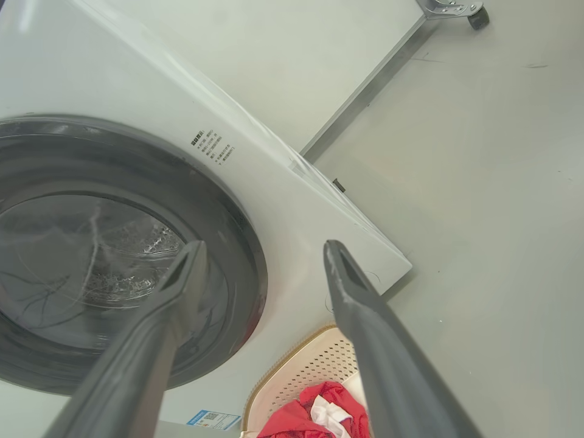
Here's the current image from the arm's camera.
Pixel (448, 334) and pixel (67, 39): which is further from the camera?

Pixel (448, 334)

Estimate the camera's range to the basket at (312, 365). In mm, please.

Approximately 498mm

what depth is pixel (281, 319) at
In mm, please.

Approximately 544mm

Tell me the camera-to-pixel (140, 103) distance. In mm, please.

Approximately 337mm

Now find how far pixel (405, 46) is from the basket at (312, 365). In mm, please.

Approximately 1012mm

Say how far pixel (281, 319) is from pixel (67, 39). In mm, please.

Approximately 486mm

